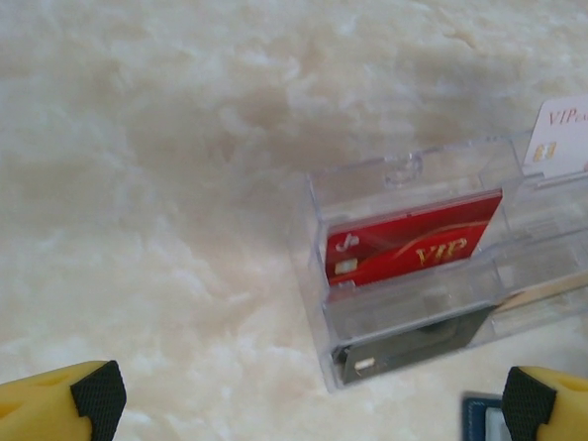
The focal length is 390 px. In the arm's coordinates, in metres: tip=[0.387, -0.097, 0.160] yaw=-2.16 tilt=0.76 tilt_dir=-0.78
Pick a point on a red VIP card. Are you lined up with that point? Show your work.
Red VIP card: at (439, 233)
Where the gripper would land if lowered vertically: (266, 367)
Gap right in the image ≈ 0.072 m
Gap up in the image ≈ 0.064 m
Image right, in the arm's axes = (cos(yaw), sin(yaw)) = (cos(-2.16), sin(-2.16)) = (-0.556, -0.831)
Image up, in the arm's axes = (-sin(yaw), cos(yaw)) = (0.831, -0.556)
Move = gap right × image right + gap up × image up = 0.072 × (-0.556, -0.831) + 0.064 × (0.831, -0.556) = (0.013, -0.095) m
Target = tip + move = (0.387, -0.097) + (0.013, -0.095) = (0.400, -0.192) m
Distance to move = √(0.013² + (-0.095)²) = 0.096 m
Lined up (within 0.02 m)? 0.096 ≥ 0.02, so no
